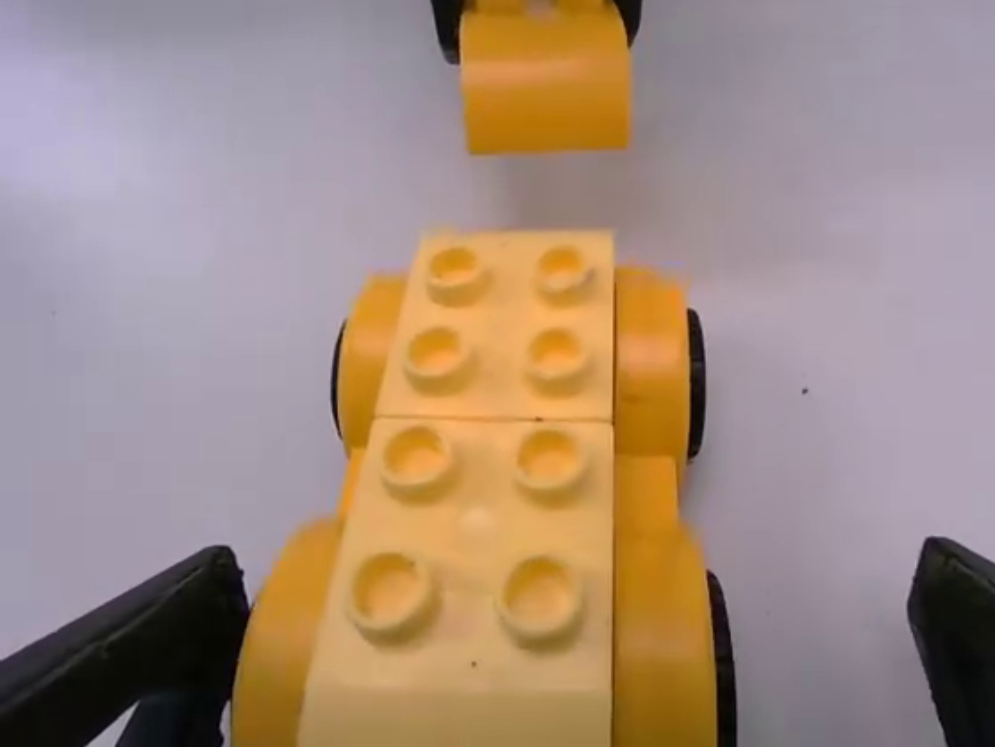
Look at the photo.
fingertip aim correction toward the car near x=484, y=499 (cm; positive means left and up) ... (1.1, 1.8)
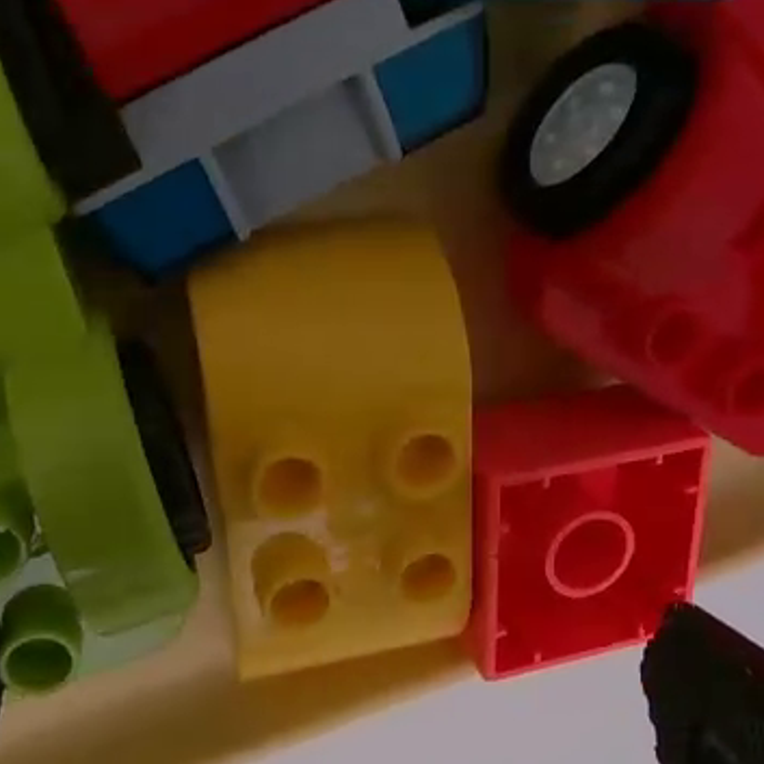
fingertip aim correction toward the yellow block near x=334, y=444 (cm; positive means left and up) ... (-0.2, 1.8)
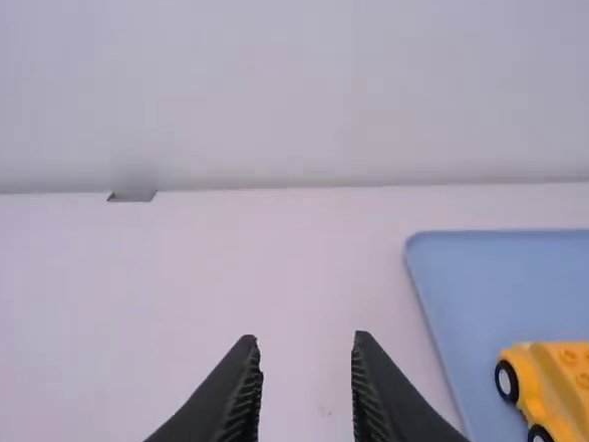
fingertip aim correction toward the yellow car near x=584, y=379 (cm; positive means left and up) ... (-17.2, -12.6)
